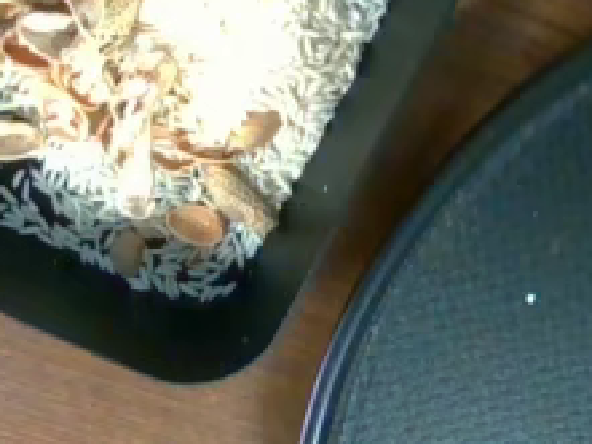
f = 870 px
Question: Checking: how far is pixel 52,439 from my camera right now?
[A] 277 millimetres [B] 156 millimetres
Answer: [A] 277 millimetres

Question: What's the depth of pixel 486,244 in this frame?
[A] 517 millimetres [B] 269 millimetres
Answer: [B] 269 millimetres

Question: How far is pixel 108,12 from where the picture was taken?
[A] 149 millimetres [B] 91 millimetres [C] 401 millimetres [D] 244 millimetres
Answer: [D] 244 millimetres

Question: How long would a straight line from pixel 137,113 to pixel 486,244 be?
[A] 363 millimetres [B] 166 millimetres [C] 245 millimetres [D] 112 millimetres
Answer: [D] 112 millimetres

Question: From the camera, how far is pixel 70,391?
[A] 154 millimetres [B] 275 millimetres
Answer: [B] 275 millimetres

